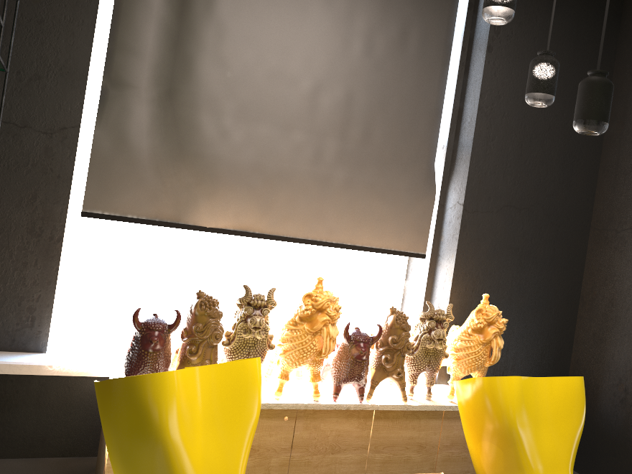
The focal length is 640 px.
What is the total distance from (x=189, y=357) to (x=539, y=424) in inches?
67.2

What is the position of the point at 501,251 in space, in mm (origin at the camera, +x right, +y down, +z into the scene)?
(1241, 93, 4227)

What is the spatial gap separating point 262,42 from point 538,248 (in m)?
2.31

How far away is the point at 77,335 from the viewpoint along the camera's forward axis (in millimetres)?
3748

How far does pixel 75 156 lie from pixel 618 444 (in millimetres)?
3743

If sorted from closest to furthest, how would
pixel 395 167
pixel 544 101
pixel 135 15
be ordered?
pixel 135 15 < pixel 395 167 < pixel 544 101

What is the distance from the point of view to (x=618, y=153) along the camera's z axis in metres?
4.34

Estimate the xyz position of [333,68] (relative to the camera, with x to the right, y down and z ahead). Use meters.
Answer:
(0.11, -1.04, 3.88)

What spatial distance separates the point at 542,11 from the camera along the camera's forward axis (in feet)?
13.7

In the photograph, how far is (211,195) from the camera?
12.0ft

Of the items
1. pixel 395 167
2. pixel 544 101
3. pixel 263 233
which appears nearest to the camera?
pixel 263 233

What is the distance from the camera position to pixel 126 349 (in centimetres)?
374

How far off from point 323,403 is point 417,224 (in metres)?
1.42

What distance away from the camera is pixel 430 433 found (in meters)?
3.67

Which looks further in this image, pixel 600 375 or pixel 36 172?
pixel 600 375

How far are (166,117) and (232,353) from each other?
53.4 inches

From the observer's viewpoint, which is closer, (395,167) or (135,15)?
(135,15)

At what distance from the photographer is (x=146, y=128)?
349 centimetres

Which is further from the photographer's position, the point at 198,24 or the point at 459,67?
the point at 459,67

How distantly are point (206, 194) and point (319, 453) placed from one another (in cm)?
154

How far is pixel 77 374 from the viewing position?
3.32 m

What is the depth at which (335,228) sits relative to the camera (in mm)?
3990

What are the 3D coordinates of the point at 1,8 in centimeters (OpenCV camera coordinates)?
(-154, -112, 308)
